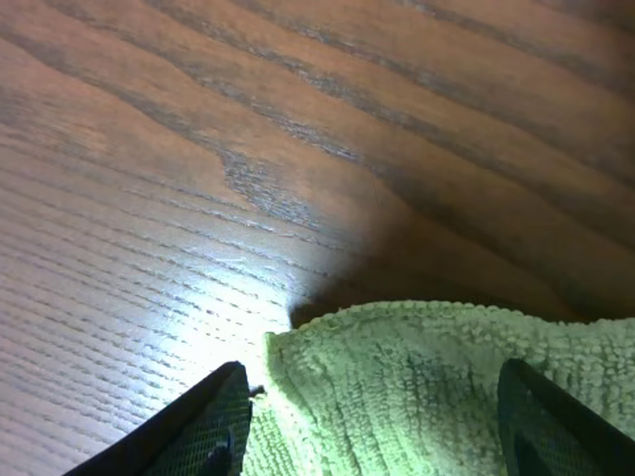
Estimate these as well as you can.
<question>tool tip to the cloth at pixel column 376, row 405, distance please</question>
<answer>11 mm</answer>
